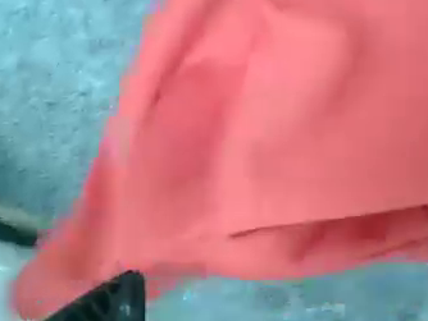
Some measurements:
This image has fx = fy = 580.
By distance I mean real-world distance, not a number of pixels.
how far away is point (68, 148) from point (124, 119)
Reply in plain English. The segment joining point (124, 119) and point (68, 148) has a length of 2.4 centimeters.
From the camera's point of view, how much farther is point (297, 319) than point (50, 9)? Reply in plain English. Taking point (50, 9) as the reference, point (297, 319) is farther away by 4.8 centimeters.
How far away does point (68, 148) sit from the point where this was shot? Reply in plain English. Measured from the camera, point (68, 148) is 19.5 centimeters away.
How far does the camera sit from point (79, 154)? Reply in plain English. The depth of point (79, 154) is 19.6 centimeters.
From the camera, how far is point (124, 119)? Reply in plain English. Point (124, 119) is at a depth of 18.7 centimeters.
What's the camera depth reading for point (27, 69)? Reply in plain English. Point (27, 69) is at a depth of 18.4 centimeters.
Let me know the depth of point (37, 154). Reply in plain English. The camera's distance to point (37, 154) comes out to 19.6 centimeters.
